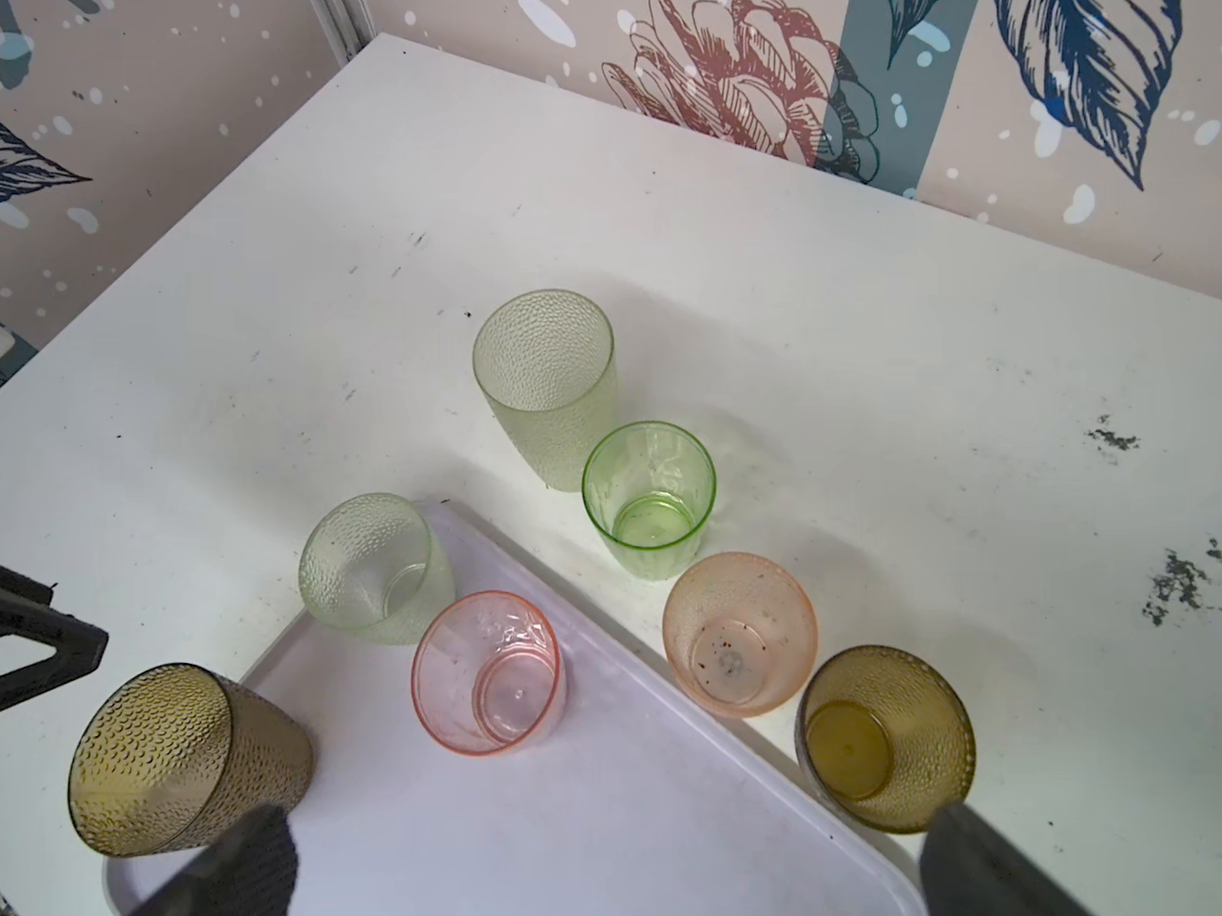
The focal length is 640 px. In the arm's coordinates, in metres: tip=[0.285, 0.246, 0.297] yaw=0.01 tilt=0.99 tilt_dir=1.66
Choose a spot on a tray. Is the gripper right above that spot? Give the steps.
Tray: at (608, 887)
Spot straight below the gripper: (671, 850)
Error right in the image ~ -0.034 m
Error up in the image ~ -0.016 m
Image right, in the arm's axes = (cos(yaw), sin(yaw)) = (cos(0.01), sin(0.01)) = (1.000, 0.010)
Image up, in the arm's axes = (-sin(yaw), cos(yaw)) = (-0.010, 1.000)
Move = error right * image right + error up * image up = -0.034 * (1.000, 0.010) + (-0.016) * (-0.010, 1.000) = (-0.034, -0.016) m
New position = tip + move = (0.285, 0.246) + (-0.034, -0.016) = (0.251, 0.230) m
Length of the move = sqrt((-0.034)**2 + (-0.016)**2) = 0.038 m
Lined up (within 0.02 m)? 0.038 >= 0.02, so no
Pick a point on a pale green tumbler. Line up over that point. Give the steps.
Pale green tumbler: at (545, 368)
Spot straight below the gripper: (671, 850)
Error right in the image ~ -0.061 m
Error up in the image ~ 0.246 m
Image right, in the arm's axes = (cos(yaw), sin(yaw)) = (cos(0.01), sin(0.01)) = (1.000, 0.010)
Image up, in the arm's axes = (-sin(yaw), cos(yaw)) = (-0.010, 1.000)
Move = error right * image right + error up * image up = -0.061 * (1.000, 0.010) + 0.246 * (-0.010, 1.000) = (-0.063, 0.245) m
New position = tip + move = (0.285, 0.246) + (-0.063, 0.245) = (0.222, 0.491) m
Length of the move = sqrt((-0.063)**2 + 0.245**2) = 0.253 m
Lined up to begin with (within 0.02 m)? 0.253 >= 0.02, so no
